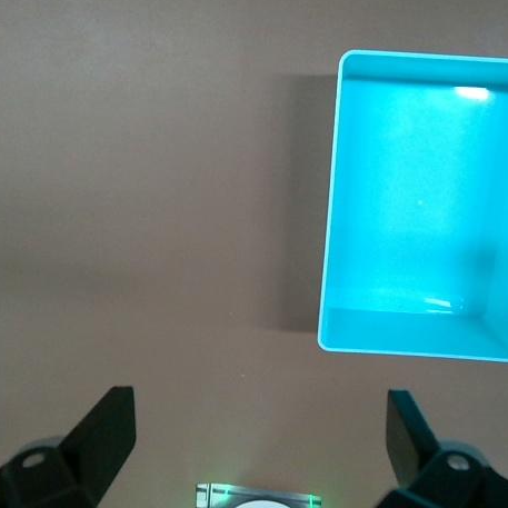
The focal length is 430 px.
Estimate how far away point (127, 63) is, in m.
0.515
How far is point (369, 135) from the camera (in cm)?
52.6
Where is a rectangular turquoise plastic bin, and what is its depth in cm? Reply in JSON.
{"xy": [451, 149], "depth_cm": 52.6}
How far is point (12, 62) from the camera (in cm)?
51.9
